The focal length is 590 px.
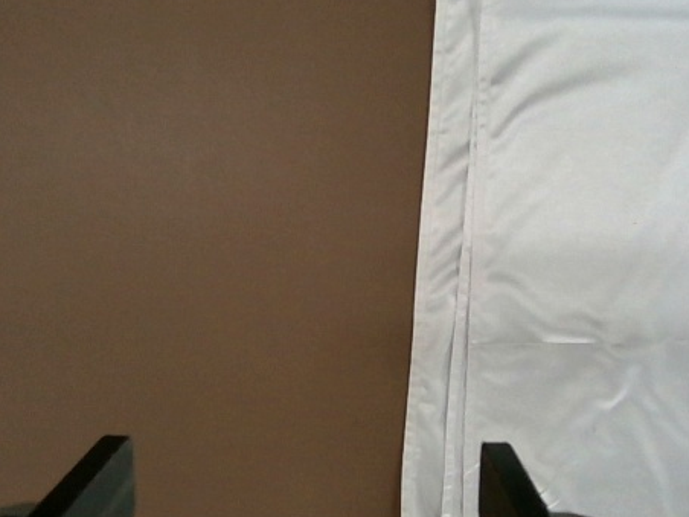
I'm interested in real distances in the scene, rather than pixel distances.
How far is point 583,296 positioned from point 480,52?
260mm

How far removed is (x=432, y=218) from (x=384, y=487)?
0.924ft

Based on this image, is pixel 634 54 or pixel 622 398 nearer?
pixel 634 54

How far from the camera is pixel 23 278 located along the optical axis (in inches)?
23.31

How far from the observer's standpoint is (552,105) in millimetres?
567

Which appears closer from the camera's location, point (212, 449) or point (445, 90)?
point (445, 90)

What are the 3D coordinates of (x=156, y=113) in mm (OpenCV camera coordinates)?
(-184, -142, 573)

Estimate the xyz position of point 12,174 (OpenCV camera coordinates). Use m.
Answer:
(-0.329, -0.083, 0.580)

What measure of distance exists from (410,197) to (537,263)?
14.1 centimetres

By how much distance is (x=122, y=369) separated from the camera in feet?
1.98

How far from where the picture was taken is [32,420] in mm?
609

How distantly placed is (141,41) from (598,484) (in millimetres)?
640

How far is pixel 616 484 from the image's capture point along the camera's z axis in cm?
61.2

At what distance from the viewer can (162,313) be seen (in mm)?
596

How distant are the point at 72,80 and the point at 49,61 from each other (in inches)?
1.11

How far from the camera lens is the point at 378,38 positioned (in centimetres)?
56.4

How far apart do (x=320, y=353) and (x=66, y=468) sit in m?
0.29

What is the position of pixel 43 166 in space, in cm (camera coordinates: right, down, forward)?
(-29.8, -9.0, 57.9)

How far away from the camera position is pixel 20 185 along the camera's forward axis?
1.907 feet

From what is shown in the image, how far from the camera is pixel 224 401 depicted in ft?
1.99
